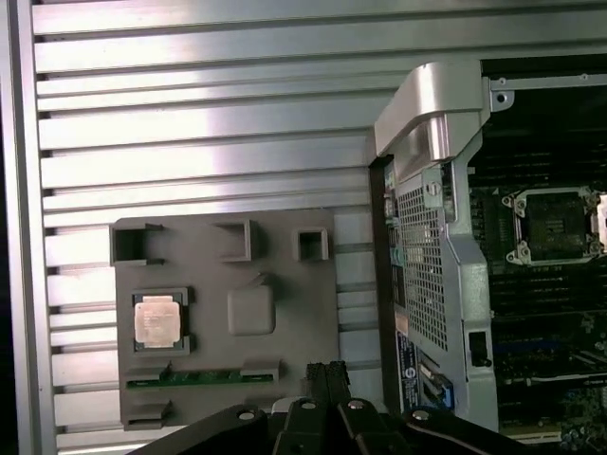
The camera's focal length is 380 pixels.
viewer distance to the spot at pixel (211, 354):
371 mm
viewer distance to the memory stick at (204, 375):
361 mm
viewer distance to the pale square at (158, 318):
356 mm
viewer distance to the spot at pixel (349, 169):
385 mm
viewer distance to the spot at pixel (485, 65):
217 mm
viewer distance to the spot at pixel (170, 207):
381 mm
